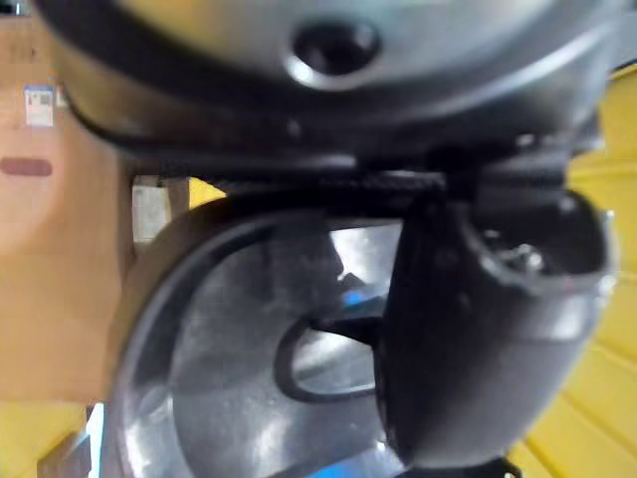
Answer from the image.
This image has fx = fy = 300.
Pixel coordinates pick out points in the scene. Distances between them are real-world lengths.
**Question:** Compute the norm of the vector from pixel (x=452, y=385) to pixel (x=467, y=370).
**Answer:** 5 millimetres

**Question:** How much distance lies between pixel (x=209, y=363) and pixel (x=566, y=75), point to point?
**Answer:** 102 millimetres

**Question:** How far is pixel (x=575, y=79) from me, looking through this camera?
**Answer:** 46 millimetres

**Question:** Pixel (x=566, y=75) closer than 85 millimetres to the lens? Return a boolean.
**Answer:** true

